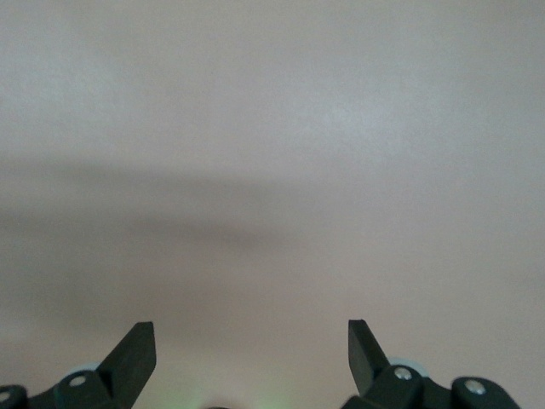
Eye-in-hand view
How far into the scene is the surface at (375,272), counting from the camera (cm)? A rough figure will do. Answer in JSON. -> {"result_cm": 61}
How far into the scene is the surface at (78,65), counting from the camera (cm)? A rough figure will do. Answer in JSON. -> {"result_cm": 57}
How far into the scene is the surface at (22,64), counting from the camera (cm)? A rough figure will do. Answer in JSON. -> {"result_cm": 57}
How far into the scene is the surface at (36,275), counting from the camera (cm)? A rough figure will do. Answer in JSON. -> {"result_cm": 65}
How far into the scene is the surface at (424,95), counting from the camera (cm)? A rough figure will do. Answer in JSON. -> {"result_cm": 54}
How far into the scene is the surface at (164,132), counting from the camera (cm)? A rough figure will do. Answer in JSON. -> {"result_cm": 58}
